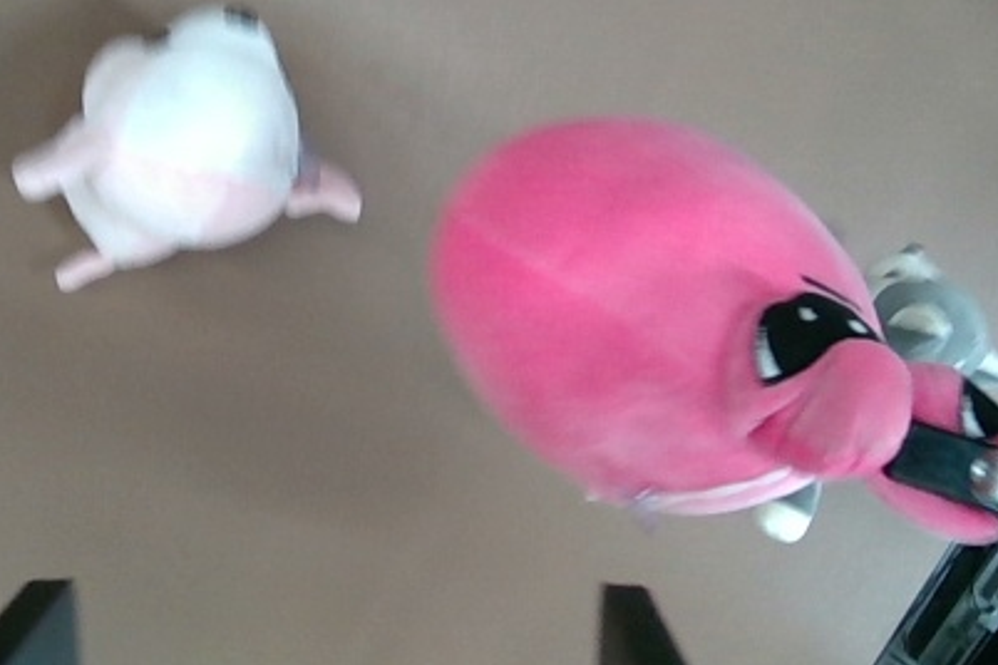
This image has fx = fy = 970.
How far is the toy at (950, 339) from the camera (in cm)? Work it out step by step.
Real span ≈ 14.4 cm
Edges: (876, 266), (994, 383)
Span in the image = √((994 - 876)² + (383 - 266)²) = 166 px
Depth = focal length × real span / span in the image = 970 × 14.4 / 166 = 84.1 cm
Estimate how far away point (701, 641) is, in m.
1.012
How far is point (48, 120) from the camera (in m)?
0.554
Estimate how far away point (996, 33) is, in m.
0.916
